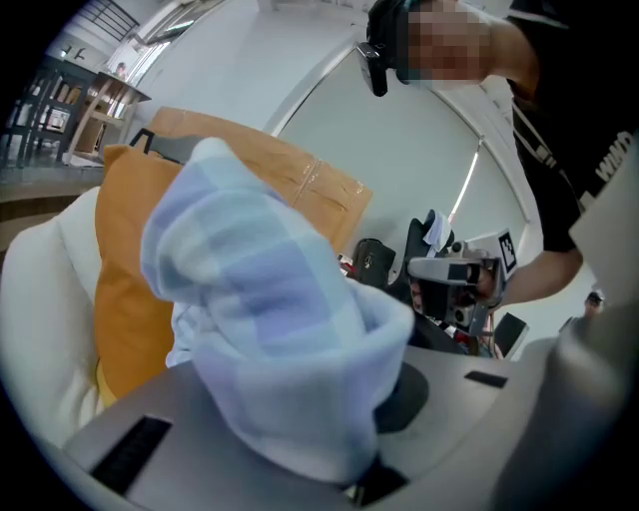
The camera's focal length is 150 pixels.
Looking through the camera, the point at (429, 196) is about 45.7 in away.
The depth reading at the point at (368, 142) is 40.3 in.
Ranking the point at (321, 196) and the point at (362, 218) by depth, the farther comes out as the point at (362, 218).
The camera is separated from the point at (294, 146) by 32.2 in.
